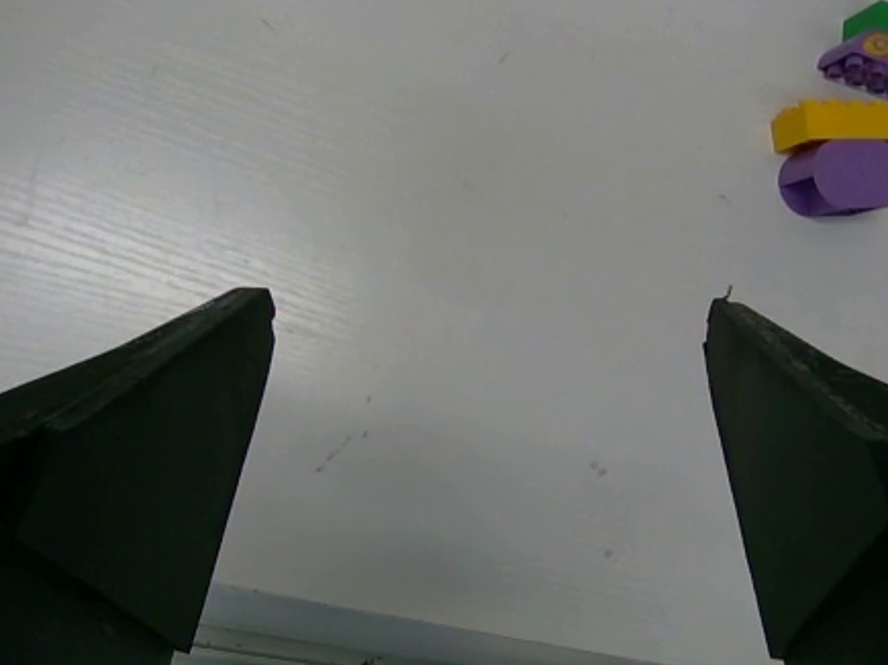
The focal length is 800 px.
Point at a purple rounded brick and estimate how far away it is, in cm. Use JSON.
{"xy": [835, 176], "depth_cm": 42.7}
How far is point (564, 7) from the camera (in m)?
0.43
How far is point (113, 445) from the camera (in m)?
0.09
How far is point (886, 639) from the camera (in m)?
0.08
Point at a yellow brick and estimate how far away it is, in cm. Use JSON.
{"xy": [813, 123], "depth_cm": 43.0}
